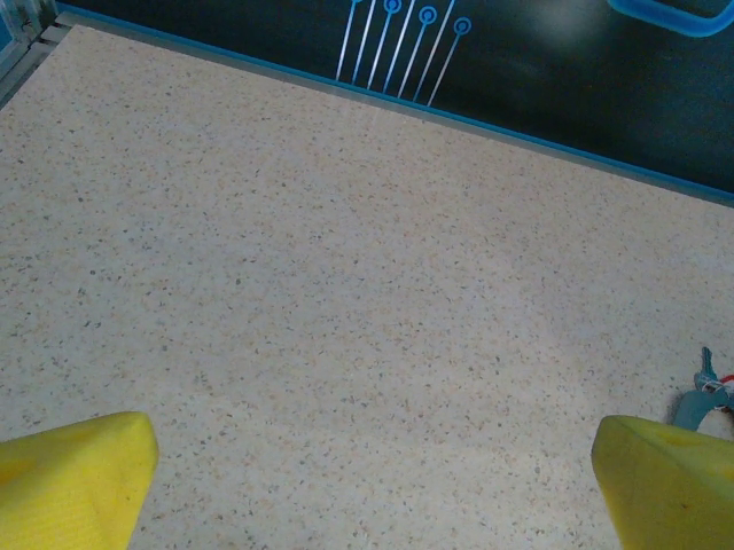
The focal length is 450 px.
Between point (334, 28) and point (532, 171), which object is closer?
point (334, 28)

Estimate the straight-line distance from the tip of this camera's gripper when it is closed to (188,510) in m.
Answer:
0.216

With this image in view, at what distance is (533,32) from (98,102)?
1.377 ft

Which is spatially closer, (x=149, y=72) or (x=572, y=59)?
(x=149, y=72)

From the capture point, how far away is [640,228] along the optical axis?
0.486 m

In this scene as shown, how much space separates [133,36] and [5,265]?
0.291m

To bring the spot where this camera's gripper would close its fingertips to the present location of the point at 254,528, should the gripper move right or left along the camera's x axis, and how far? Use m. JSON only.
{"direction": "left", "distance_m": 0.067}

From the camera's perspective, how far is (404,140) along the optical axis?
0.464 metres

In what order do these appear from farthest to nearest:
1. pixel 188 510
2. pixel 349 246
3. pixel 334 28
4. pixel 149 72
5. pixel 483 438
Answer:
1. pixel 334 28
2. pixel 149 72
3. pixel 349 246
4. pixel 483 438
5. pixel 188 510

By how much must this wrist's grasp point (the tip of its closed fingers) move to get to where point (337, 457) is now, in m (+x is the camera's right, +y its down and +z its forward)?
(-0.020, 0.084, 0.195)

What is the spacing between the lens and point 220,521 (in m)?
0.254

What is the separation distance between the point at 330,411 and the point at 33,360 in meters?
0.188

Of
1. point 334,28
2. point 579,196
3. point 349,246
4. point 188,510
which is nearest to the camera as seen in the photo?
point 188,510

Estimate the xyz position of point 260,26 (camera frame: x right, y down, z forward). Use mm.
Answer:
(-111, -261, 466)

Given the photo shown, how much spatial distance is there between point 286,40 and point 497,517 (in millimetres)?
483

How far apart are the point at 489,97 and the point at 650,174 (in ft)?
0.779

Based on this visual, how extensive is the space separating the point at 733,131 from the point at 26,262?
0.713 meters

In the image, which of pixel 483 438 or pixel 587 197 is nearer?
pixel 483 438

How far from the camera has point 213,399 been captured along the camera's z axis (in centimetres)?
28.8

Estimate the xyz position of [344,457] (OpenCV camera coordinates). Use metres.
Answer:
(-0.014, 0.119, 0.289)

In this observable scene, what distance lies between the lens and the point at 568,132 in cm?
53.8

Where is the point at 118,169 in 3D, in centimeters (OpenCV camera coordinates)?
(-20.2, -8.6, 36.0)

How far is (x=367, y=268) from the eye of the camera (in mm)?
370

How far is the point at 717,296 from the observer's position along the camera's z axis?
461 millimetres

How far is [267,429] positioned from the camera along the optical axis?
0.286 metres

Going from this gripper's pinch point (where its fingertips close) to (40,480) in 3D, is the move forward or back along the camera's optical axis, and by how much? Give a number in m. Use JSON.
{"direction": "back", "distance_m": 0.028}

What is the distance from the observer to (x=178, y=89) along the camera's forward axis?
1.385ft
